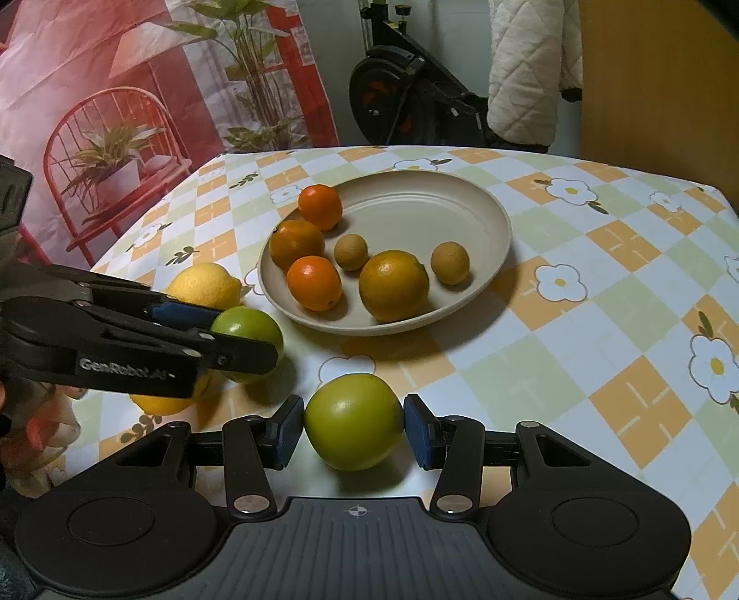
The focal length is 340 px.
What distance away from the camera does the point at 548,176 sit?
30.6 cm

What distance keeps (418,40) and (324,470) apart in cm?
153.9

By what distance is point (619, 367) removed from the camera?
16.2cm

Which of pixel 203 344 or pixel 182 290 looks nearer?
pixel 203 344

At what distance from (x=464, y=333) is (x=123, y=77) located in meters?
1.039

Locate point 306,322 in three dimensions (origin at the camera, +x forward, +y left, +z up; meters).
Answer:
(0.209, 0.029, 0.000)

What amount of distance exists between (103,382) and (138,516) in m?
0.075

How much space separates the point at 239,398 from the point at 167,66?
3.227ft

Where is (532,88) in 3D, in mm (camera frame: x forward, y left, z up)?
(505, -358, 471)

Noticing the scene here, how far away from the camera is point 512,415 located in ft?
0.548

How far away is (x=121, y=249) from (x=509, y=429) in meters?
0.562

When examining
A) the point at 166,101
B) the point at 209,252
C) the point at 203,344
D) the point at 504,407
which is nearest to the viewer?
the point at 203,344

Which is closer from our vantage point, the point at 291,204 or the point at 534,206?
the point at 534,206

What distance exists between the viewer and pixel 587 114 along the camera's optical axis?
382 mm

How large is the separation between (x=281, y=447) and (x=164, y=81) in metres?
1.049

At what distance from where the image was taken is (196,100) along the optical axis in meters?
0.773

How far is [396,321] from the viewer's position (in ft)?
0.682

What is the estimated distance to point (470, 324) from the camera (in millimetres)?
212

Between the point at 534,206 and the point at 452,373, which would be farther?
the point at 534,206

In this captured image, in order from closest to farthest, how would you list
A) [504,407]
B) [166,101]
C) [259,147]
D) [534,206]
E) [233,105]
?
[504,407], [534,206], [166,101], [233,105], [259,147]

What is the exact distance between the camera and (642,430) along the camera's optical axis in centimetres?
13.4

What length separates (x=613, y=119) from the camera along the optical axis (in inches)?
13.64

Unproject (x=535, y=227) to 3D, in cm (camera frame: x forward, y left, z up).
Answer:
(25.7, -15.4, 8.1)
